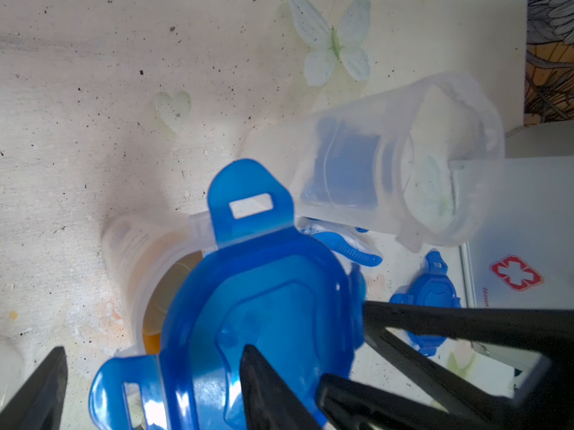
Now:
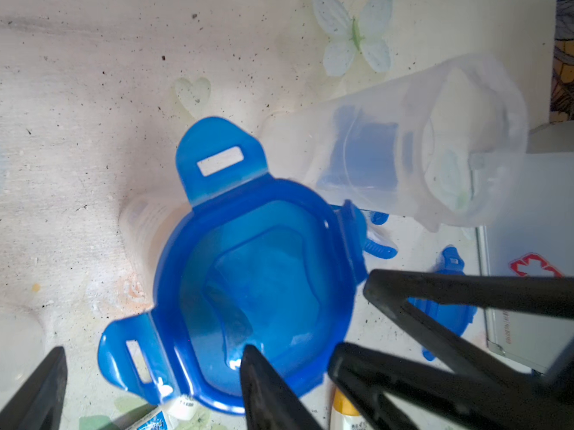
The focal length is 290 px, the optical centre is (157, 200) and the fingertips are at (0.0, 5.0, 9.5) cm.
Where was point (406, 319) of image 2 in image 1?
[386, 347]
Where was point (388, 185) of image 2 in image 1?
[369, 204]
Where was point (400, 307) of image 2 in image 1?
[380, 337]
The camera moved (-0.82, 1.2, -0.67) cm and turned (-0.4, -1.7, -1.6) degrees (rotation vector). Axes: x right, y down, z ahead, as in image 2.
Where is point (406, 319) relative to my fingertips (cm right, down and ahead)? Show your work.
Match in image 1: (386, 347)
Lens distortion: small
With the camera's turn undone = (386, 347) rotated by (0.4, 1.7, 1.6) degrees = (395, 355)
Disparity in y = 355 − 319 = 36 px
Pixels from centre = 355 − 200 = 155 px
Depth = (focal length × move down − pixels from centre × move ahead) / disparity = (290 × 1.2 − 155 × (-0.67)) / 36 = (348 − (-103.85)) / 36 = 451.85 / 36 = 12.6 cm
Right of the camera ≈ 10.9 cm
Down from the camera ≈ 4.9 cm
From the fingertips = (right, down, depth) − fingertips = (10.9, 4.9, 12.6) − (0.0, 5.0, 9.5) = (10.9, -0.1, 3.1) cm
Between the fingers? no
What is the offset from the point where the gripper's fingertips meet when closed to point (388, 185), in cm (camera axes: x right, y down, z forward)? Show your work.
Match in image 1: (369, 204)
Lens distortion: small
With the camera's turn undone = (369, 204) rotated by (0.4, 1.7, 1.6) degrees = (382, 208)
Disparity in y = 208 − 185 = 23 px
Pixels from centre = 208 − 200 = 8 px
Depth = (focal length × move down − pixels from centre × move ahead) / disparity = (290 × 1.2 − 8 × (-0.67)) / 23 = (348 − (-5.36)) / 23 = 353.36 / 23 = 15.4 cm
Right of the camera = (x − centre x) × depth / focal length = (388 − 157) × 15.4 / 290 = 12.3 cm
Down from the camera = (y − centre y) × depth / focal length = (185 − 200) × 15.4 / 290 = -0.8 cm
From the fingertips = (right, down, depth) − fingertips = (12.3, -0.8, 15.4) − (0.0, 5.0, 9.5) = (12.3, -5.8, 5.9) cm
Between the fingers? no
